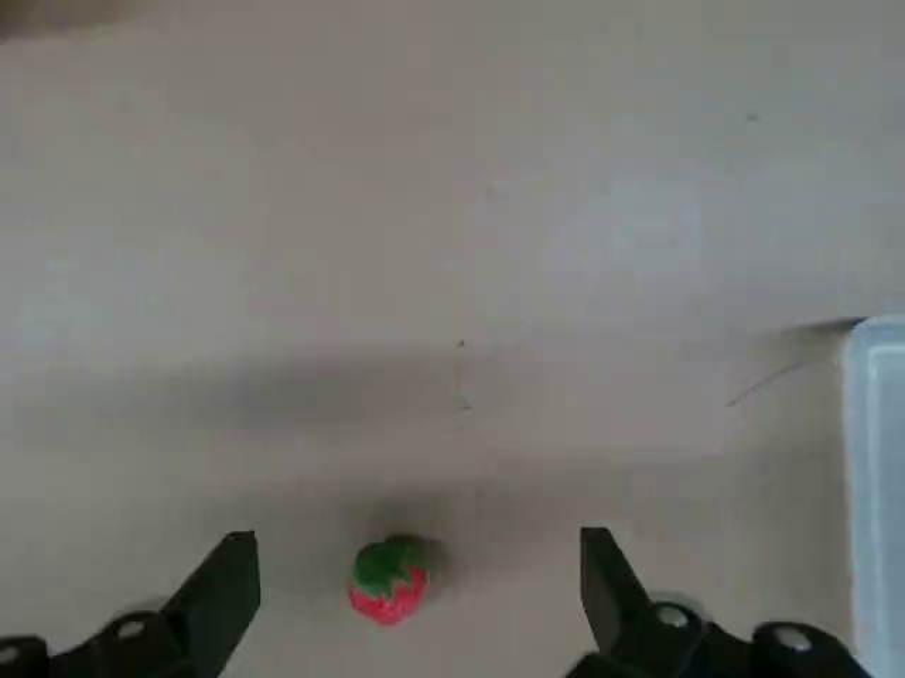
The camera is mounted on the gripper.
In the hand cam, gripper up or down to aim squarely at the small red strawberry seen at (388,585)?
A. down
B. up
A
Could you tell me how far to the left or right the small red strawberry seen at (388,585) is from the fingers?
left 0.019 meters
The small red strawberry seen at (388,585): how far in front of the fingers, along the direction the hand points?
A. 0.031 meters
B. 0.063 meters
B
